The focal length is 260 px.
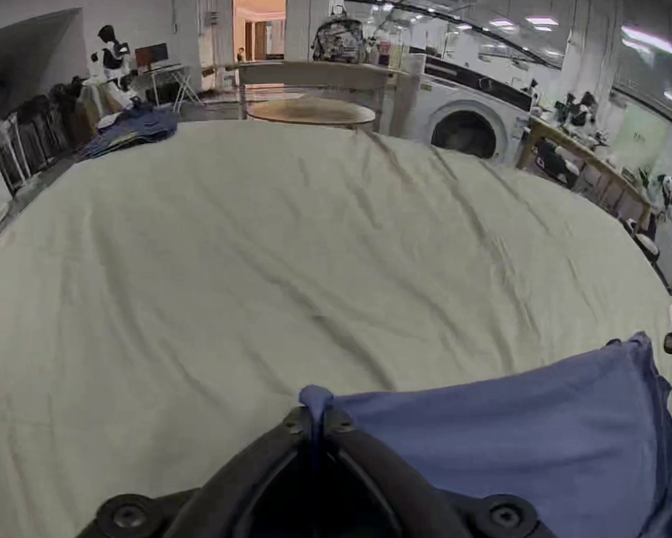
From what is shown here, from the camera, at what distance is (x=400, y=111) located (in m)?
1.144

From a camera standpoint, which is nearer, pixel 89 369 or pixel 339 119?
pixel 89 369

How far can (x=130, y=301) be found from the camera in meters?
0.204

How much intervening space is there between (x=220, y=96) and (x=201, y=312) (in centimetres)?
526.8

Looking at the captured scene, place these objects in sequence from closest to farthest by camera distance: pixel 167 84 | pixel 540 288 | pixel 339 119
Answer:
pixel 540 288 → pixel 339 119 → pixel 167 84

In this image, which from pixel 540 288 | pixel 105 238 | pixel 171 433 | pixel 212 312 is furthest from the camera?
pixel 540 288

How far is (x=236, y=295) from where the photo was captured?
0.755 ft

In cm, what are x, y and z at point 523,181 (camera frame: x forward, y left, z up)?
(61.3, -53.7, 25.8)

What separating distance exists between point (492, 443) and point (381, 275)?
19.0 centimetres

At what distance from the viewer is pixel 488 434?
0.146 meters

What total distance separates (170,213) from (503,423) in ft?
1.396

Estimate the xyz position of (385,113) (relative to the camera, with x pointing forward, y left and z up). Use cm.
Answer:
(129.6, -28.3, 86.1)

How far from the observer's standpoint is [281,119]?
1177 millimetres

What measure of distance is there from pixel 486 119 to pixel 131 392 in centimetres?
149.2

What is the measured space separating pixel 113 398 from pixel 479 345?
33.3 cm

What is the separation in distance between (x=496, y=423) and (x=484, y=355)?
81 mm

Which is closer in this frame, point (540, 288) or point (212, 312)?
point (212, 312)

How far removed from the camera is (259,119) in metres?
1.233

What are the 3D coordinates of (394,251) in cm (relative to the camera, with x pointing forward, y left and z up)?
(30.7, -6.9, 2.1)

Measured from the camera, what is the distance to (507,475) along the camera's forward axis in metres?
0.127

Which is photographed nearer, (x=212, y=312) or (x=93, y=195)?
(x=212, y=312)

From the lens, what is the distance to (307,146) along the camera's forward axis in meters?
0.519

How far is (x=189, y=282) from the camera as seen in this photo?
231 mm
